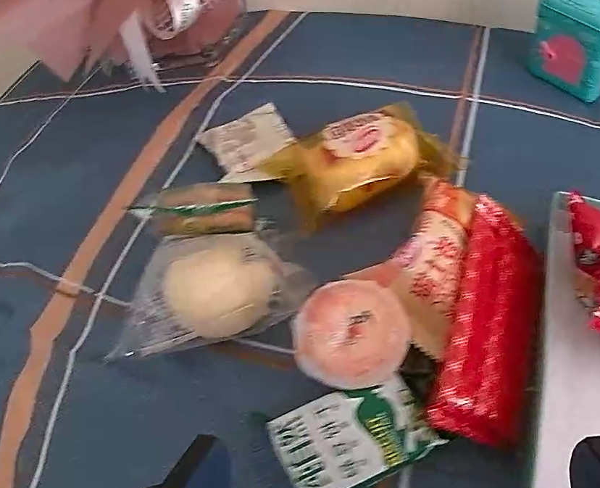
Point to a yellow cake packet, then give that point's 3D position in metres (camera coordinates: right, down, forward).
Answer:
[363, 161], at (0.034, -0.046, 0.245)

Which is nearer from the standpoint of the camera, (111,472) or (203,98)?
(111,472)

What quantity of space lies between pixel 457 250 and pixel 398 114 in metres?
0.108

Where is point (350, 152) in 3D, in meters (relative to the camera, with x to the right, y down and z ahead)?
(0.027, -0.051, 0.246)

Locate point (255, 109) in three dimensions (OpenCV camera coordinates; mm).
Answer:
(-38, -106, 343)

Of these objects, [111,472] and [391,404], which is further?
[111,472]

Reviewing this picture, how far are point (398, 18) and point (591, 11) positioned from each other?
21.2 cm

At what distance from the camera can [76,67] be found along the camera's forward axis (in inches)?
12.84

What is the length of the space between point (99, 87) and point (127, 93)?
61mm

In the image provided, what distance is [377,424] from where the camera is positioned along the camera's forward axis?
0.164 metres

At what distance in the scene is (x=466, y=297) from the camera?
0.179 meters

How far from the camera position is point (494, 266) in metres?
0.194

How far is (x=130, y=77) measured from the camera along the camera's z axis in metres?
0.439

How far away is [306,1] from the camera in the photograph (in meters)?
0.459

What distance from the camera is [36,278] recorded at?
282 mm

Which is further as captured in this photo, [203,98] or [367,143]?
[203,98]

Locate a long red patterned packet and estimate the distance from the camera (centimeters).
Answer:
(482,328), 17.5 centimeters

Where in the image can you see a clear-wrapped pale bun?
(214, 291)

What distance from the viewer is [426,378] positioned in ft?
0.588

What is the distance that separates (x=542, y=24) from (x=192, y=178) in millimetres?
301
